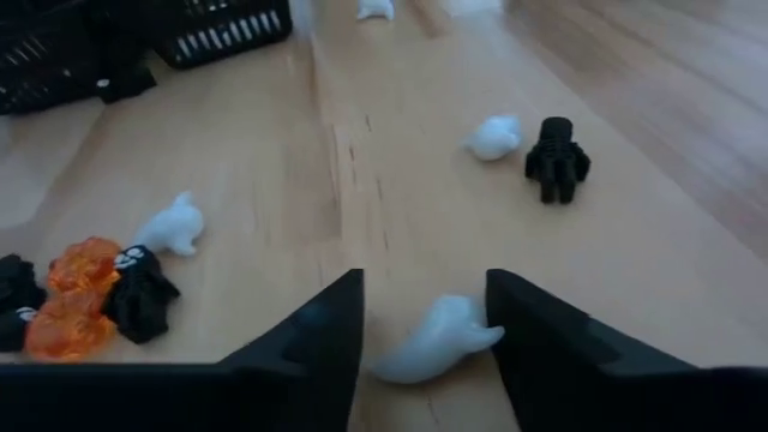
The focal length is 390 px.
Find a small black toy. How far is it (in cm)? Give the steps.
Pixel: (558, 162)
Edges: (531, 149), (585, 175)
Size in the image = √((585 - 531)² + (175 - 149)²) = 60 px
Real size ≈ 2.0 cm
Distance from the camera = focal length × real size / size in the image = 390 × 2.0 / 60 = 13.0 cm
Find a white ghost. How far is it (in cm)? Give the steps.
Pixel: (451, 335)
Edges: (404, 383), (481, 306)
Size in the image = √((481 - 404)² + (383 - 306)²) = 109 px
Real size ≈ 2.8 cm
Distance from the camera = focal length × real size / size in the image = 390 × 2.8 / 109 = 10.0 cm
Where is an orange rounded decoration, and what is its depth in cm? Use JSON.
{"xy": [70, 329], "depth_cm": 11.6}
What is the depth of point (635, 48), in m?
0.19
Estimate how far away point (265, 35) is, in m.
0.26
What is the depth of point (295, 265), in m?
0.13
